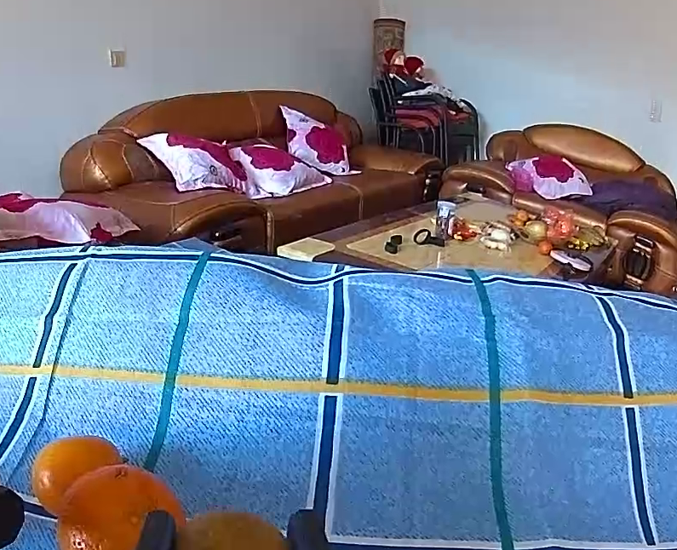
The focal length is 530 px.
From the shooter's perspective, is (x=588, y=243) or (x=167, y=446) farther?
(x=588, y=243)

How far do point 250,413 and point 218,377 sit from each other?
0.024 meters

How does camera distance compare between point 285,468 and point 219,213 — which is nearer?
point 285,468

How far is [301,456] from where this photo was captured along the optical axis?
0.219m

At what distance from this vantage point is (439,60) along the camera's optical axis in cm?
399.9

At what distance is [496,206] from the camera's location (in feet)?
7.011

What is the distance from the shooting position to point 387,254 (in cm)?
150.2

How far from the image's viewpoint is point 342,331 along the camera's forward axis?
25.0 centimetres

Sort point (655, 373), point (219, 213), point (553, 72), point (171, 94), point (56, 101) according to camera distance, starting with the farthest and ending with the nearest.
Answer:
point (553, 72), point (171, 94), point (56, 101), point (219, 213), point (655, 373)

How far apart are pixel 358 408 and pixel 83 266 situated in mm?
177

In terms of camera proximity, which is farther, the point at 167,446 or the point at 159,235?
the point at 159,235

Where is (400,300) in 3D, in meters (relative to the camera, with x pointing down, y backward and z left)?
(0.013, -0.269, -0.032)

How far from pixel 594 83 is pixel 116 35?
3.177 m

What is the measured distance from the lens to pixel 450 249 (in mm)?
1593

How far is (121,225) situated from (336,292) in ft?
4.709

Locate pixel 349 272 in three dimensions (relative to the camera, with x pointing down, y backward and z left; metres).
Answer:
(-0.002, -0.292, -0.006)

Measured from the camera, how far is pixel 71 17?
6.865 feet

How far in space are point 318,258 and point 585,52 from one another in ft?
10.558

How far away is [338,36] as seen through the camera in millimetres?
3741

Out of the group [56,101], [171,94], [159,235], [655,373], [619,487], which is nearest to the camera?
[619,487]

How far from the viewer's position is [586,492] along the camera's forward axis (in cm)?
20.8

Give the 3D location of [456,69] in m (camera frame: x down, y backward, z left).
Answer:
(-1.675, -3.939, -0.995)

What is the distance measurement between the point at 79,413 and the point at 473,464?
0.622ft
